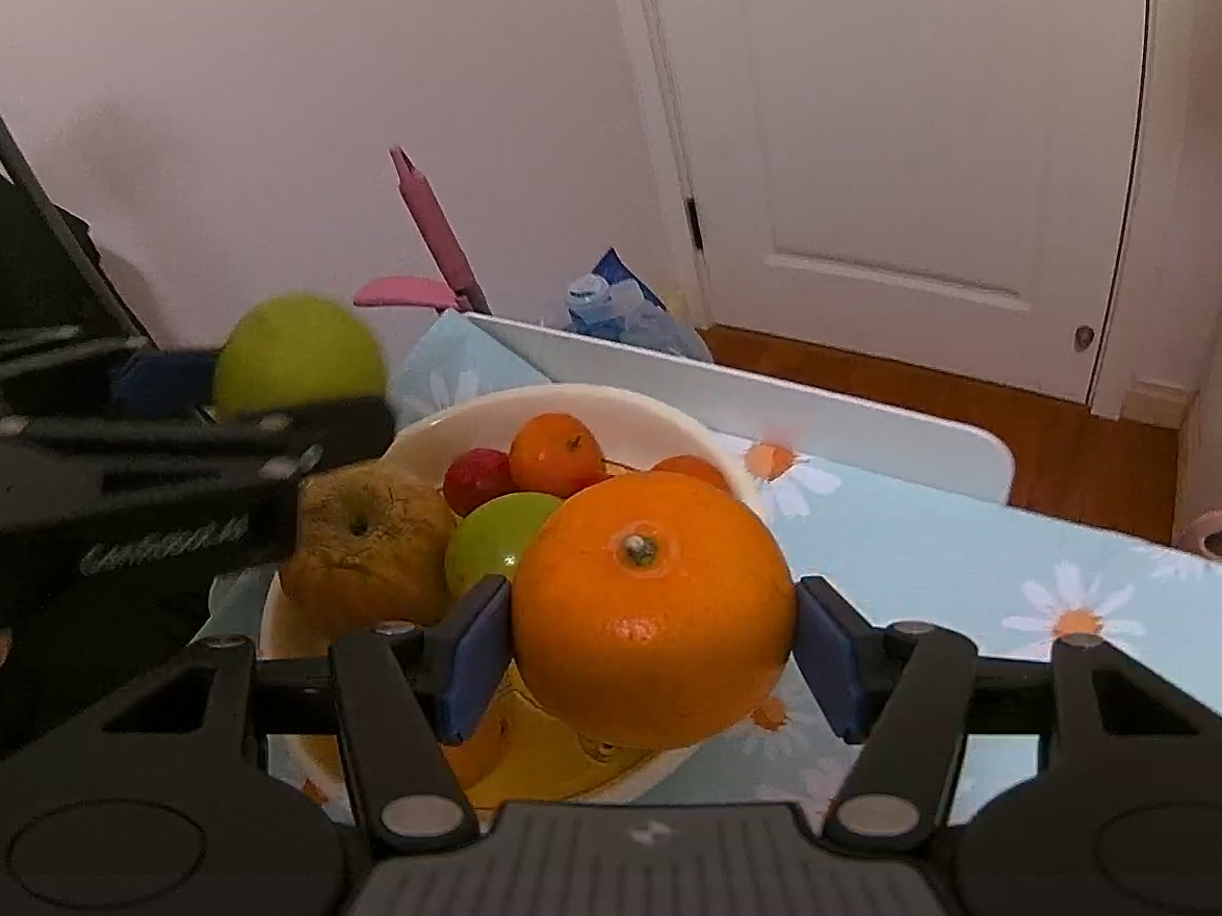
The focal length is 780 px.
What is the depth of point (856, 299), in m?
1.372
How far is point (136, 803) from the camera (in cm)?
5.0
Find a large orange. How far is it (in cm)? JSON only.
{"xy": [650, 596], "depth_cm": 12.0}
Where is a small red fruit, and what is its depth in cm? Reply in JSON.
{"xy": [477, 474], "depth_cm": 32.0}
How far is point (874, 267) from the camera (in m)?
1.303
